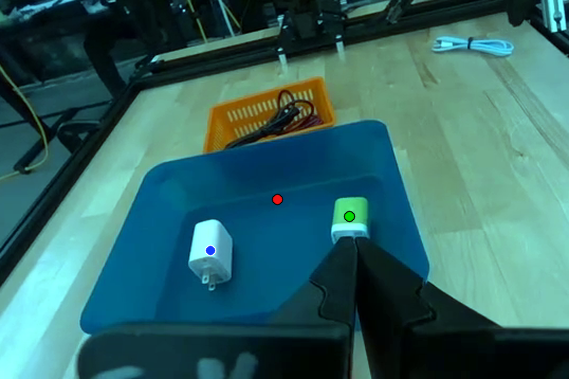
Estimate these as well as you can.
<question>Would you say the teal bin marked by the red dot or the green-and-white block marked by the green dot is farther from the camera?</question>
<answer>The teal bin.</answer>
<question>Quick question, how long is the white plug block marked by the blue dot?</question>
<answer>64 mm.</answer>
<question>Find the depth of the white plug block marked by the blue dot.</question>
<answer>298 mm.</answer>
